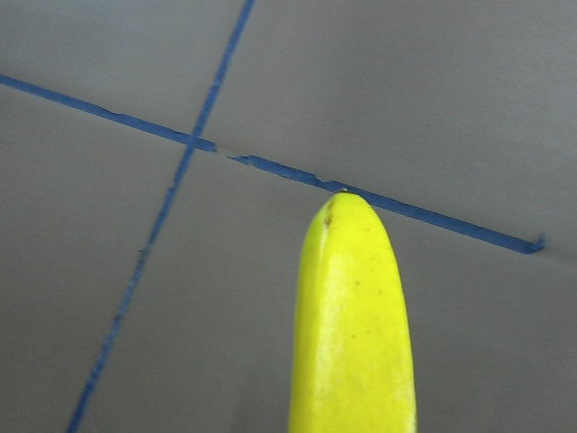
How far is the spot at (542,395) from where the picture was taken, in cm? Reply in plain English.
Looks like 33 centimetres.
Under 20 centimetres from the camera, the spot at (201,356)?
no
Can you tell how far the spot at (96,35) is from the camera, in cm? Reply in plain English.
Maybe 50 centimetres.
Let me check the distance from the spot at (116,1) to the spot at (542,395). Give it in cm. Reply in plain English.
Roughly 54 centimetres.
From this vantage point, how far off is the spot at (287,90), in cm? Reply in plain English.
I'd estimate 43 centimetres.
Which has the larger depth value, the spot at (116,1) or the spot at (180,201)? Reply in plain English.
The spot at (116,1) lies farther out.
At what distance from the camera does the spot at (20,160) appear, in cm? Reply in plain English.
Roughly 49 centimetres from the viewpoint.
